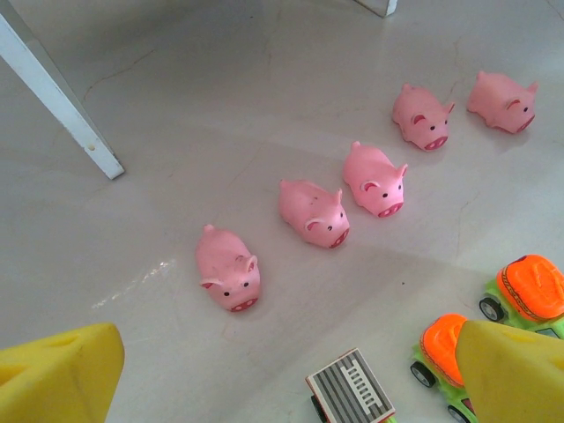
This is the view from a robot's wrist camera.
**Sweeping your eyes across this photo in one direction, from which side, left or right, should you start so that the orange-topped car at x=523, y=299 is seen before the white shelf leg at x=22, y=50?**
Right

**If the orange-topped car at x=523, y=299 tows the white shelf leg at x=22, y=50 behind it, which way is the pair heading in the image, right or left?**
Right

**Which of the orange-topped car at x=523, y=299 or the white shelf leg at x=22, y=50 leaves more empty space between itself and the top of the image?**
The orange-topped car

